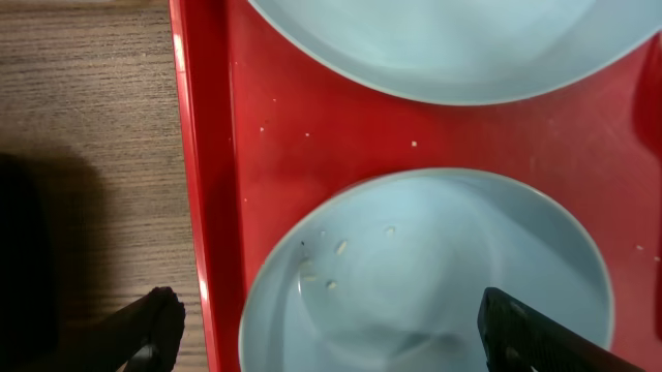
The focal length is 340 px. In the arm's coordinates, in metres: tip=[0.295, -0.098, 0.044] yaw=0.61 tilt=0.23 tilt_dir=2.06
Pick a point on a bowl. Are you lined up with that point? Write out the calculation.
Bowl: at (378, 273)
Going straight down, the gripper lands at: (325, 240)
Error right in the image ~ 0.024 m
Error up in the image ~ -0.017 m
Image right, in the arm's axes = (cos(yaw), sin(yaw)) = (cos(0.61), sin(0.61)) = (0.820, 0.573)
Image up, in the arm's axes = (-sin(yaw), cos(yaw)) = (-0.573, 0.820)
Move = error right * image right + error up * image up = 0.024 * (0.820, 0.573) + (-0.017) * (-0.573, 0.820) = (0.029, 0.000) m
Target = tip + move = (0.295, -0.098) + (0.029, 0.000) = (0.324, -0.098) m
Distance to move = sqrt(0.029**2 + 0.000**2) = 0.029 m
Lined up (within 0.02 m)? 0.029 >= 0.02, so no
